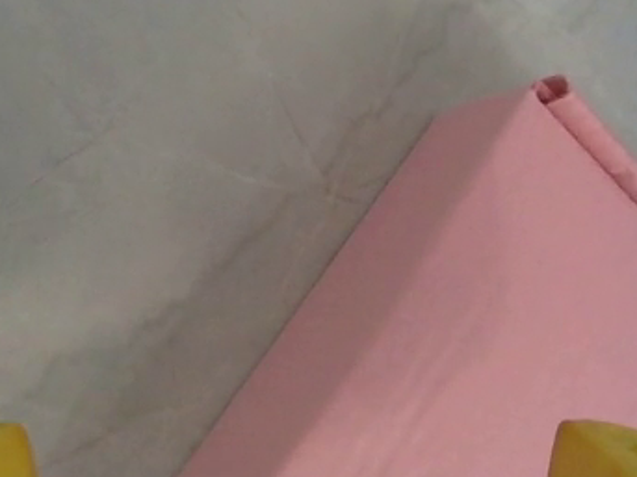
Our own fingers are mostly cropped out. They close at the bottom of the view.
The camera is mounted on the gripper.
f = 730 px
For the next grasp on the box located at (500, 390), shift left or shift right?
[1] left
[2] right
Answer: [2] right
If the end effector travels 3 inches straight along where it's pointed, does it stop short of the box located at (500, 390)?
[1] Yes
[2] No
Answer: [2] No
